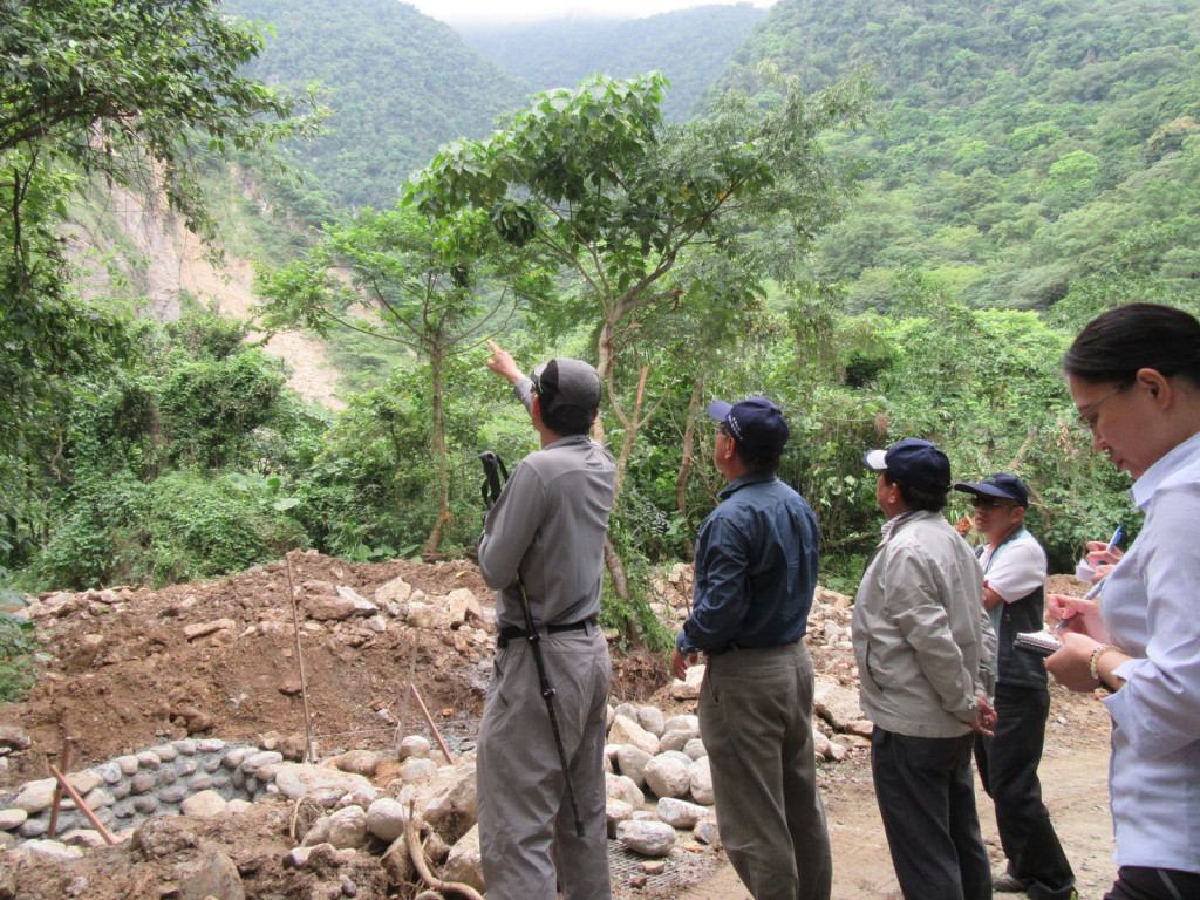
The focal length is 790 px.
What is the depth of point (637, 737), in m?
4.488
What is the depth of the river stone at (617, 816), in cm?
347.3
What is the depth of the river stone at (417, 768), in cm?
417.2
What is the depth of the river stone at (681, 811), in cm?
362.5
